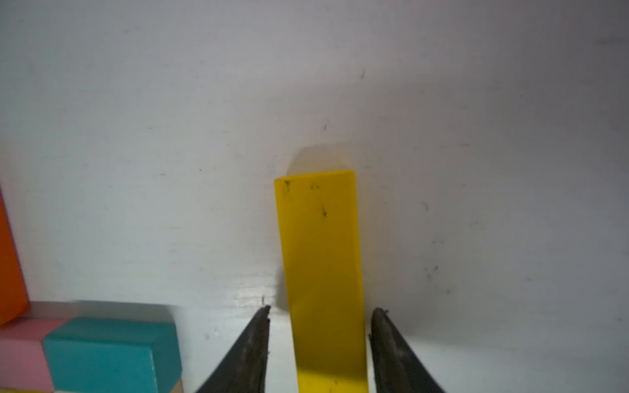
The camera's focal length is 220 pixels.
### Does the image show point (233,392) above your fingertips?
No.

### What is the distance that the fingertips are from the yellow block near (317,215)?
4.9 centimetres.

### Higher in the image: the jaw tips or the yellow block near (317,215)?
The yellow block near (317,215).

